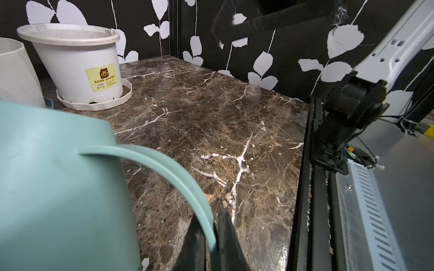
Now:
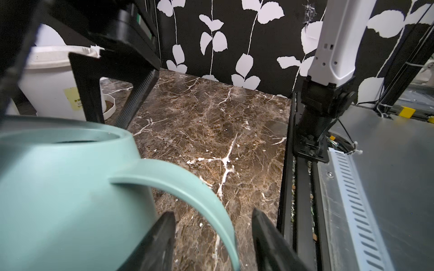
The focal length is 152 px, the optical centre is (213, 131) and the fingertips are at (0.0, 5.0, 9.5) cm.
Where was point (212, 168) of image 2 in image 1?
[226, 166]
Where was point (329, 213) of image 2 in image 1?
[347, 228]
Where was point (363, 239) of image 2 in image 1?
[383, 260]
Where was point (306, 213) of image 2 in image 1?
[322, 224]
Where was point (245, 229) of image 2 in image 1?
[259, 232]
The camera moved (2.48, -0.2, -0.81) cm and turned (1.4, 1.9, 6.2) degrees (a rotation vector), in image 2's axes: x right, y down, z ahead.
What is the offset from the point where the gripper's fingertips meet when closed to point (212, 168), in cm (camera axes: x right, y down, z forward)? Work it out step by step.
Same point in image 1: (226, 166)
Lens distortion: small
With the camera's turn undone = (226, 166) rotated by (-1.4, -1.9, -6.2) degrees = (225, 168)
Shift in x = 225 - 212 = 13 px
Pixels from centre = 225 - 213 = 12 px
Depth = (focal length × move right - pixels from centre × move ahead) / shift = (152 × 2.48 - 12 × (-0.81)) / 13 = (376.96 - (-9.72)) / 13 = 386.68 / 13 = 29.7 cm
Right of the camera ≈ -0.2 cm
Down from the camera ≈ 6.9 cm
From the fingertips = (right, down, depth) - fingertips = (-0.2, 6.9, 29.7) - (0.0, 5.0, 9.5) = (-0.2, 1.9, 20.2) cm
Between the fingers? no
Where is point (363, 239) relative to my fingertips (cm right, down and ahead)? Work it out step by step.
Same point in image 1: (383, 260)
Lens distortion: small
With the camera's turn undone = (383, 260) rotated by (-1.4, -1.9, -6.2) degrees = (388, 243)
Shift in x = 388 - 363 = 25 px
Pixels from centre = 388 - 213 = 175 px
Depth = (focal length × move right - pixels from centre × move ahead) / shift = (152 × 2.48 - 175 × (-0.81)) / 25 = (376.96 - (-141.75)) / 25 = 518.71 / 25 = 20.7 cm
Right of the camera ≈ 20.5 cm
Down from the camera ≈ 13.8 cm
From the fingertips = (right, down, depth) - fingertips = (20.5, 13.8, 20.7) - (0.0, 5.0, 9.5) = (20.5, 8.8, 11.2) cm
Between the fingers? no
